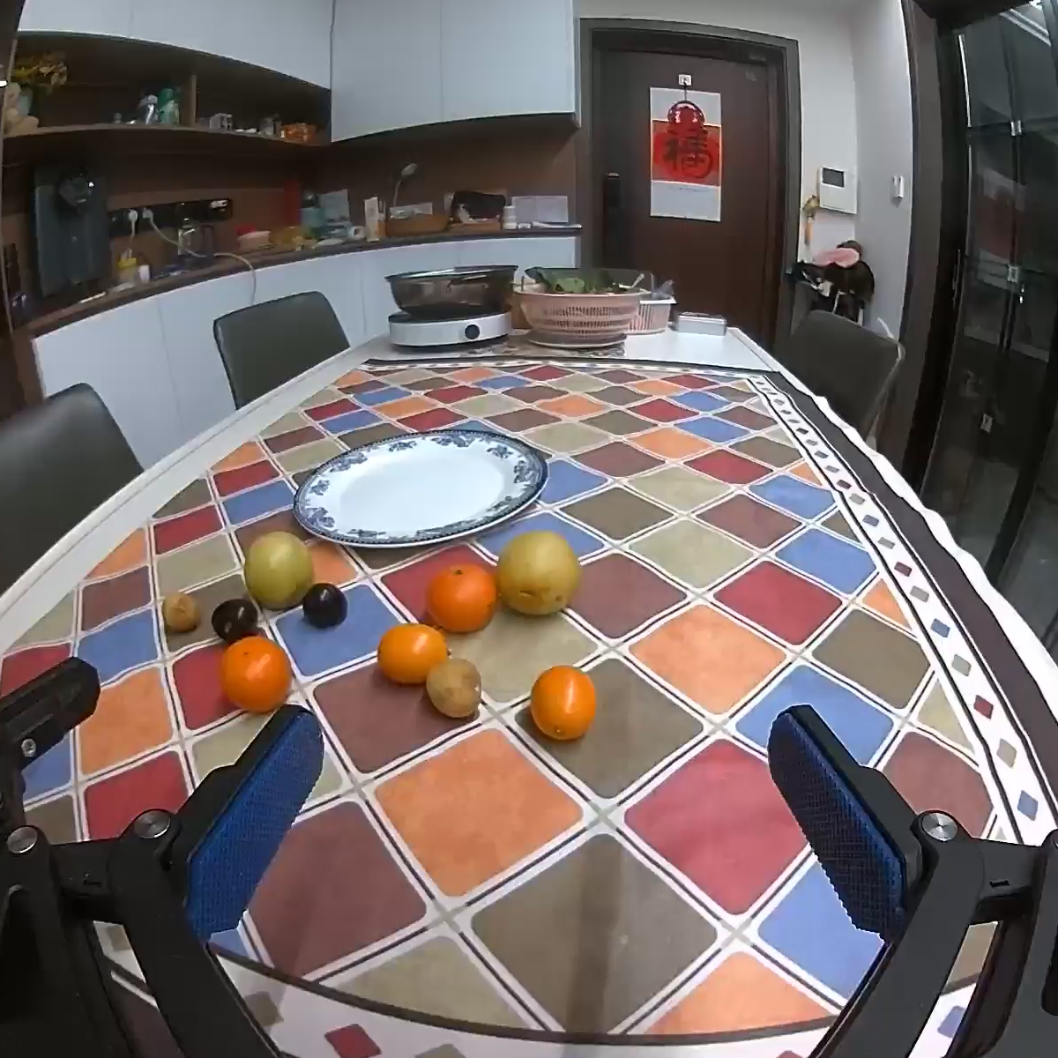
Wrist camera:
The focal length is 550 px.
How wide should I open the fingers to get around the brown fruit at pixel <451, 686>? 0.025 m
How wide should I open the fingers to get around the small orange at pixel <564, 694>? 0.029 m
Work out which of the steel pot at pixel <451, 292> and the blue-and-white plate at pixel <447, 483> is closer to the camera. The blue-and-white plate
